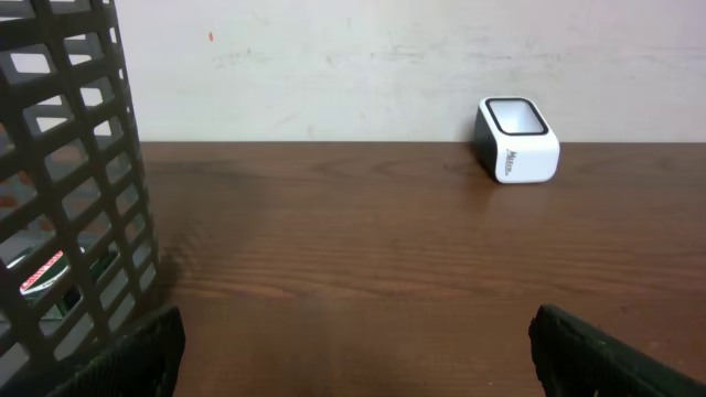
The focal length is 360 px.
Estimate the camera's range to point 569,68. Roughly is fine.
0.55 meters.
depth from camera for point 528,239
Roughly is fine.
0.39 meters.
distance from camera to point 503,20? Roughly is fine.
0.51 meters.
